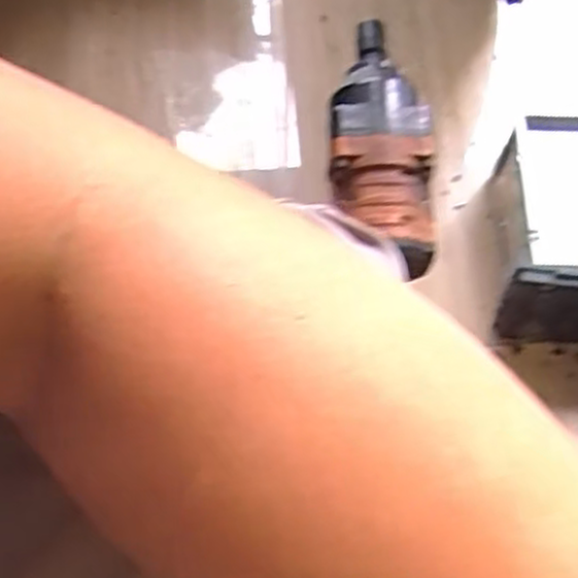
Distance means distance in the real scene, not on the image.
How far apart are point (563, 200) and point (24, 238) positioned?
63.5cm

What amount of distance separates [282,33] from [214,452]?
858mm

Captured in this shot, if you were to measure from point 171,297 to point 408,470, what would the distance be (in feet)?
0.206

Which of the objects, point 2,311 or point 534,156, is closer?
point 2,311

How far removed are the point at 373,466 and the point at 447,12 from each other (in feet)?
2.924

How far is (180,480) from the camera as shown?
0.178 metres

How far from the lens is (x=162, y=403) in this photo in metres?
0.175

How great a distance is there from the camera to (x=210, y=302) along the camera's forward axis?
17.5 centimetres

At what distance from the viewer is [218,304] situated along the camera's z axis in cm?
17.5

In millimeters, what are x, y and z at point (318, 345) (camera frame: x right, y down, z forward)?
(7, 12, 179)

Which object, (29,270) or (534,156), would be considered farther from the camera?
(534,156)

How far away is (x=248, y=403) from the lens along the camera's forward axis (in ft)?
0.566

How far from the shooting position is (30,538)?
27.5 cm

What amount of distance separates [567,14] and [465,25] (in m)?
0.130

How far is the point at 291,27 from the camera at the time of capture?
0.953 metres

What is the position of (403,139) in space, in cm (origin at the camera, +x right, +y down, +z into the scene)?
(7.6, -9.9, 52.9)

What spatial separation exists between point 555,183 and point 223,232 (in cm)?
61.3

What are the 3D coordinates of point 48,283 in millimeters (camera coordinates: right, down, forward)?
(-51, -1, 179)

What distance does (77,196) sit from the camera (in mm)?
178

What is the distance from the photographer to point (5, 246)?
174mm

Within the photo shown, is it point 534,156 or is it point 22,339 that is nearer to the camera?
point 22,339
